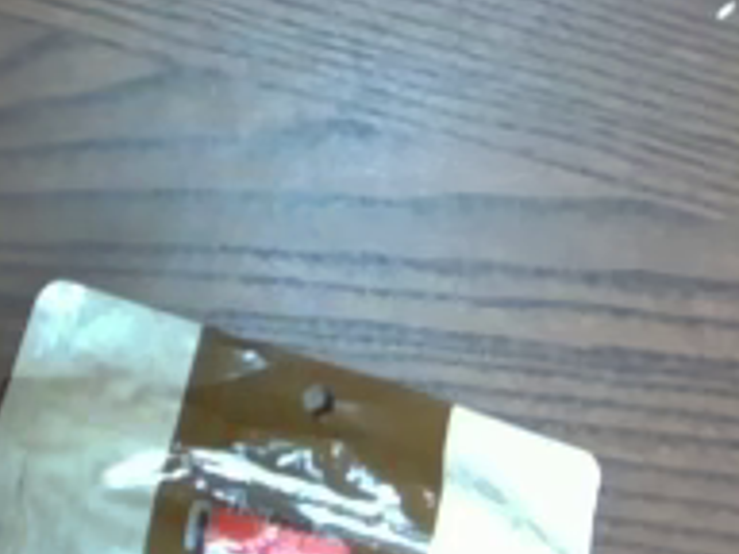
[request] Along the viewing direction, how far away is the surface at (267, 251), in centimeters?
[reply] 33.6 cm
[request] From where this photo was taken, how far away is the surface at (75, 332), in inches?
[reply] 12.8 in
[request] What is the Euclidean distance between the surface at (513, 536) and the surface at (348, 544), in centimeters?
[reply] 4.4 cm
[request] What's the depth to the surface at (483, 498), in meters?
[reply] 0.348 m
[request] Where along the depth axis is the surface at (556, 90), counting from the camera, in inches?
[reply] 13.9 in
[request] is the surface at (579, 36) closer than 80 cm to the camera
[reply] yes
